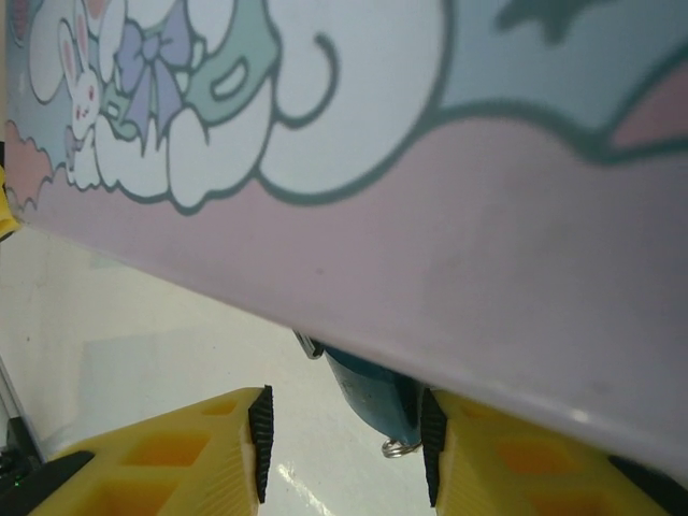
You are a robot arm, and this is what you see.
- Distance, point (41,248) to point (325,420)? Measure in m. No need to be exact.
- Approx. 0.36 m
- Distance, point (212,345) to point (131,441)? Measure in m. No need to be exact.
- Approx. 0.11 m
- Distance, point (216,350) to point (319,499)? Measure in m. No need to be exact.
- Approx. 0.07 m
